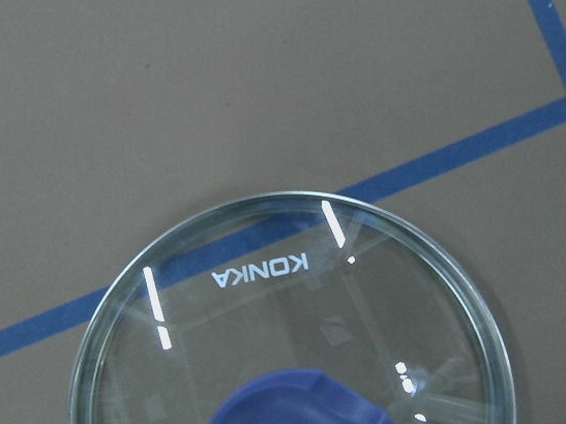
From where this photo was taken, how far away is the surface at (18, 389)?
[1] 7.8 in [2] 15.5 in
1
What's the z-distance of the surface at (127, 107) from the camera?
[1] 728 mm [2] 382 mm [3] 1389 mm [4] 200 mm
4
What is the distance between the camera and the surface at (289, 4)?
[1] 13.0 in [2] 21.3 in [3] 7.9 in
3
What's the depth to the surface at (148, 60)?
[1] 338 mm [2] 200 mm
2
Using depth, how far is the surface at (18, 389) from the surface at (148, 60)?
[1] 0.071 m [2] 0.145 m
2
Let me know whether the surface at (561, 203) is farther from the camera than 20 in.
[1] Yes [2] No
2
